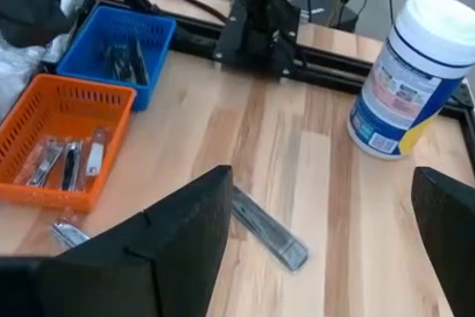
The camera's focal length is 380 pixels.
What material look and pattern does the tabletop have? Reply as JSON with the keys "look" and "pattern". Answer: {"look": "wood", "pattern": "light and darker strips with visible grain"}
Pick the farther one: the blue tray at <125, 44> or the large white-lidded jar at <416, 80>. Answer: the blue tray
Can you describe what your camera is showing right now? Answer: Your dark gripper jaws are over a wooden table holding a thin packaged item, an orange basket and a blue basket with small items in them, and a white and blue plastic container.
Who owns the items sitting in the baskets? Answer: Can't tell from a photo.
